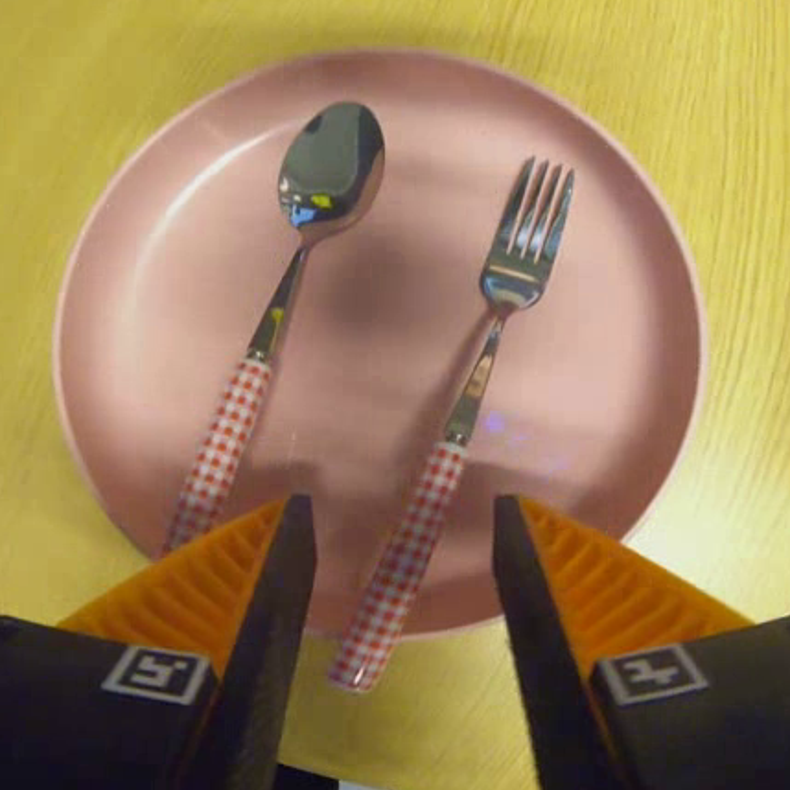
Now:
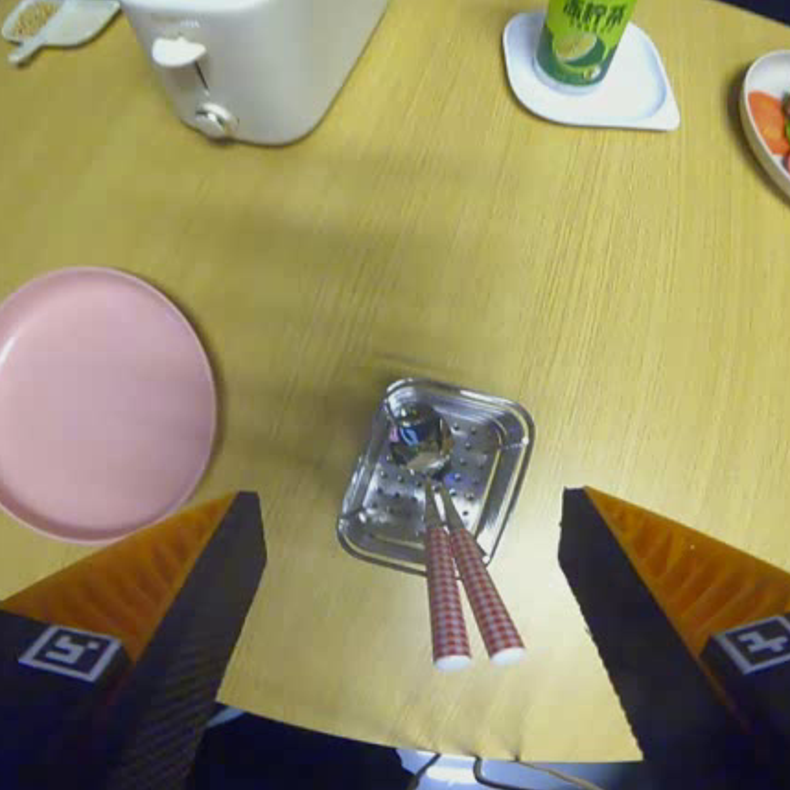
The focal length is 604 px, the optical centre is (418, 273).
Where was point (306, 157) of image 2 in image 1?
out of view
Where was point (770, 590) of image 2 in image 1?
on the gripper
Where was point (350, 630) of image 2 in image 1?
out of view
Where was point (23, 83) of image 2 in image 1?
out of view
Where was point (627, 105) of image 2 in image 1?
out of view
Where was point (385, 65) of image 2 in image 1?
out of view
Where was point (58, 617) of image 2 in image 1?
on the gripper
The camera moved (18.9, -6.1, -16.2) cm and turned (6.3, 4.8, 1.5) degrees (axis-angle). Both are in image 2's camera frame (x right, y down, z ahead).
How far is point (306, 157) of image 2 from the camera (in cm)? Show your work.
In image 1: out of view, so can't triangulate
Depth by eye ≈ 44.8 cm
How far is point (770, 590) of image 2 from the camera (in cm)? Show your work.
In image 1: it moves with the camera, so can't triangulate
Depth by eye ≈ 8.3 cm
